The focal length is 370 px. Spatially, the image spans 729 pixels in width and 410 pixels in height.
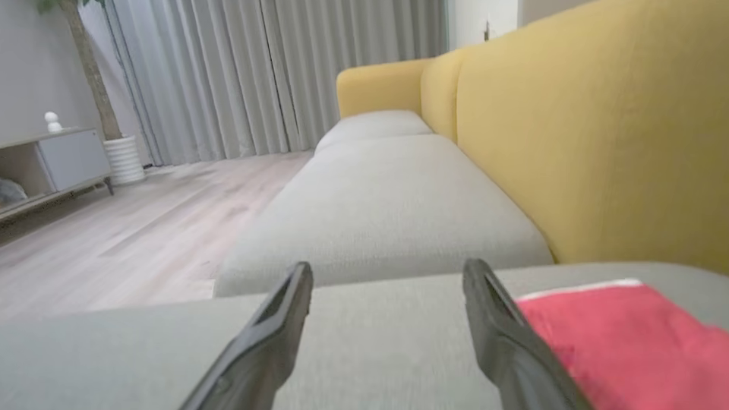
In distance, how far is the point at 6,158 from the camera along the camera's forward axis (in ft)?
7.397

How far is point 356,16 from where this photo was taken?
3367 millimetres

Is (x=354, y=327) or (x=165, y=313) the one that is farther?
(x=165, y=313)

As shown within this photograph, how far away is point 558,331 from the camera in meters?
0.228

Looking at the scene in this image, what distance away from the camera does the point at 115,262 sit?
1565 millimetres

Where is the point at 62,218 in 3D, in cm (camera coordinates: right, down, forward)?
(-186.1, 8.4, 235.3)

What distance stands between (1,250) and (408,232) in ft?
7.587

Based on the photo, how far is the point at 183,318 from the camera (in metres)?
0.386

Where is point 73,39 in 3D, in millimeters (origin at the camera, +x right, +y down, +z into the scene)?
(-2259, -1279, 3061)

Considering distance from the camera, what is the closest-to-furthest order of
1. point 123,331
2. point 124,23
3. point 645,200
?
point 123,331 → point 645,200 → point 124,23

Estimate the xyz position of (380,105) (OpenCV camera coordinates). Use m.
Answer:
(0.119, -0.699, 2.736)

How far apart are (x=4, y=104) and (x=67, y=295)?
1892 mm

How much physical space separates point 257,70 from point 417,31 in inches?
57.57

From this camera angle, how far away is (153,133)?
12.205ft

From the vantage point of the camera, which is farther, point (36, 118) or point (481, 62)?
point (36, 118)

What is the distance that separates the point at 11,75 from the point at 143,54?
117.8cm

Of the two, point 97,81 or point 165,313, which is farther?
point 97,81

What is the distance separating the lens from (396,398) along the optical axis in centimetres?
24.0

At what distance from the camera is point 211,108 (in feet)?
11.953

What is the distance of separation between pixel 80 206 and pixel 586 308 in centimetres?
315.5

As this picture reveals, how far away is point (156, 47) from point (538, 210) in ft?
12.578

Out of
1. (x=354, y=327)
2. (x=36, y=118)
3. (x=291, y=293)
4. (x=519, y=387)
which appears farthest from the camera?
(x=36, y=118)

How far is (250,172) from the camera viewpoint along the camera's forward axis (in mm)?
2949
